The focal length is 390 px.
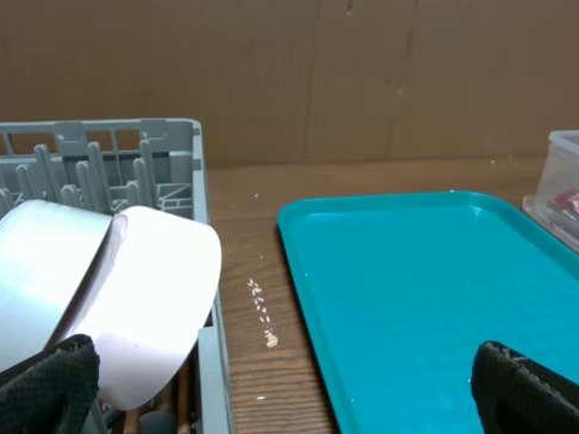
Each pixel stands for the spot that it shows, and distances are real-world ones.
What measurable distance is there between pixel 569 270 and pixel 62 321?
17.79 inches

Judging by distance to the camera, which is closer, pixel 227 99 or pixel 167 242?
pixel 167 242

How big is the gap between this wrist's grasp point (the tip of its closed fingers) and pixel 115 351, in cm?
9.4

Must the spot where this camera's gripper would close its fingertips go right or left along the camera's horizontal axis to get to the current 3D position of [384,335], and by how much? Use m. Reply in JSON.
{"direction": "right", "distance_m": 0.078}

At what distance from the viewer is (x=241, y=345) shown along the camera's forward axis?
308 millimetres

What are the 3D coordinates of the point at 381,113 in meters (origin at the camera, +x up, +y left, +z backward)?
(0.162, -0.145, -0.617)

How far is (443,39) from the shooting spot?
22.55 inches

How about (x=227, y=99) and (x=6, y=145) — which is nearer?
(x=6, y=145)

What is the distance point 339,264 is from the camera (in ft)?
1.31

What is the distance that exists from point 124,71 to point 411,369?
495 millimetres

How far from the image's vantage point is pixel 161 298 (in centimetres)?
16.7

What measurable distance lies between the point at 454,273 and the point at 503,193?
23.9 centimetres

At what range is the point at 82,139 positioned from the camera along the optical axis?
45.3 centimetres

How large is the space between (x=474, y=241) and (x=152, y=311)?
0.39 meters

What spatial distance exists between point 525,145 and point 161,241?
71.7 cm

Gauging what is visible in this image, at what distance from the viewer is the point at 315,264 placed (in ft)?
1.30

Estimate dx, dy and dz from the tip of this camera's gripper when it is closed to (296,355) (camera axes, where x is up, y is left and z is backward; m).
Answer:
(-0.073, -0.007, -0.206)

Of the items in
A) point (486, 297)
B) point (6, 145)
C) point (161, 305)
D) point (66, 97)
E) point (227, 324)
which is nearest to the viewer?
point (161, 305)

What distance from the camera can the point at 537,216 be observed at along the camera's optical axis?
19.49 inches

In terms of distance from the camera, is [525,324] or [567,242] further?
[567,242]

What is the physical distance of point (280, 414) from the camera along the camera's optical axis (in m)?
0.26

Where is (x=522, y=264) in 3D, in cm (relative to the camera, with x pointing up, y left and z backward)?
(-5.0, -24.6, -41.1)

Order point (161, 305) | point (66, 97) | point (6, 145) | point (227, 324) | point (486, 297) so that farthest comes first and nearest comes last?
point (66, 97), point (6, 145), point (486, 297), point (227, 324), point (161, 305)

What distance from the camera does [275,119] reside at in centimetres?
59.2

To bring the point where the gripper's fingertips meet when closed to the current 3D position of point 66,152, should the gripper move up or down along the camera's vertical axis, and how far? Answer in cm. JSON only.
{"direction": "up", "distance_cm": 11.0}

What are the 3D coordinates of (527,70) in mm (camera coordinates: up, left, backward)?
(234, -380, -622)

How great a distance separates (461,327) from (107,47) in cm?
52.2
